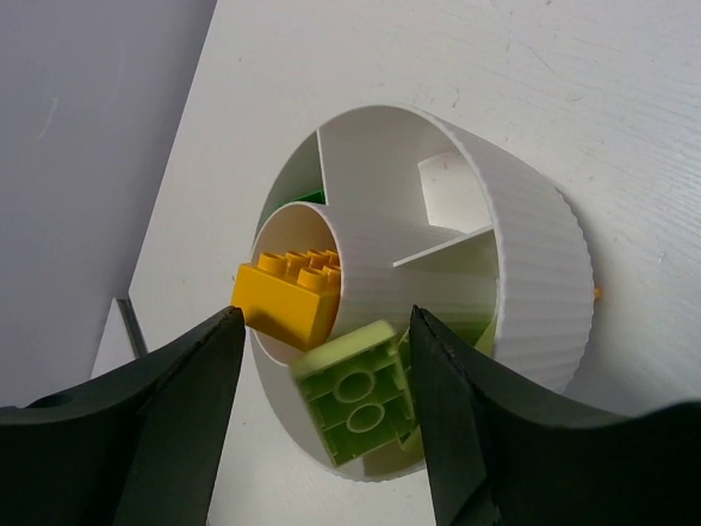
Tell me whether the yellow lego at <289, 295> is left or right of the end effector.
left

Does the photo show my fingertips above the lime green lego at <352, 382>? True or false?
true

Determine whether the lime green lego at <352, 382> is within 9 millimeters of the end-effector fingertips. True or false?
false

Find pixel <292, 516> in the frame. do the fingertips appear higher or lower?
higher

